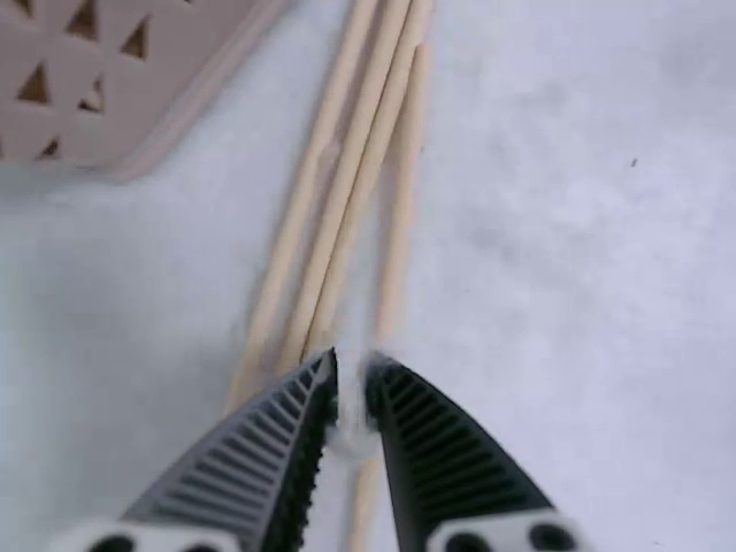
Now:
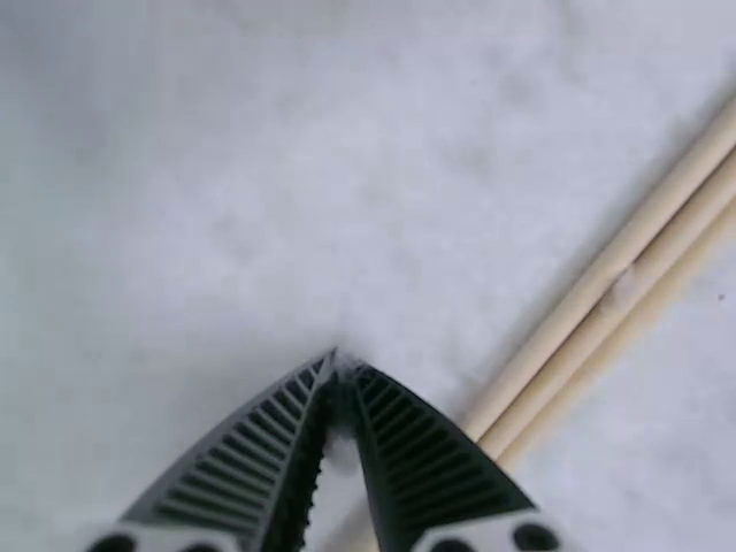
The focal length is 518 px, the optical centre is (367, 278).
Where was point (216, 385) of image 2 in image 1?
[108, 335]
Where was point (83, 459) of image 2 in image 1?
[33, 423]
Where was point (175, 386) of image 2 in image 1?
[80, 344]
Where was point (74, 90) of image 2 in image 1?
out of view
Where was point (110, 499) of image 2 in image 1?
[59, 454]
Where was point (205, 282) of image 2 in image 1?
[80, 254]
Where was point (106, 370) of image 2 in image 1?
[33, 343]
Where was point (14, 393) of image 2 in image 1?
out of view
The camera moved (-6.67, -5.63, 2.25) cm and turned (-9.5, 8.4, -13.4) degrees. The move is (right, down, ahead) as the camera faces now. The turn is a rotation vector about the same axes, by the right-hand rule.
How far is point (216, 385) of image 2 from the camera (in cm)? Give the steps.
Same point in image 1: (108, 335)
Lens distortion: small
Without the rotation = (108, 335) rotated by (9.5, -8.4, 13.4) degrees = (7, 174)
Parallax in y = 174 - 385 = -211 px
Pixels from centre = 174 - 278 = -104 px
Depth = (focal length * move down - pixels from centre * move ahead) / parallax = (518 * (-5.63) - (-104) * 2.25) / (-211) = (-2916.34 - (-234)) / (-211) = -2682.34 / (-211) = 12.7 cm
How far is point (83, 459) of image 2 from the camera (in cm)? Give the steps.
Same point in image 1: (33, 423)
Lens distortion: small
Without the rotation = (33, 423) rotated by (9.5, -8.4, 13.4) degrees = (-95, 249)
Parallax in y = 249 - 459 = -210 px
Pixels from centre = 249 - 278 = -29 px
Depth = (focal length * move down - pixels from centre * move ahead) / parallax = (518 * (-5.63) - (-29) * 2.25) / (-210) = (-2916.34 - (-65.25)) / (-210) = -2851.09 / (-210) = 13.6 cm
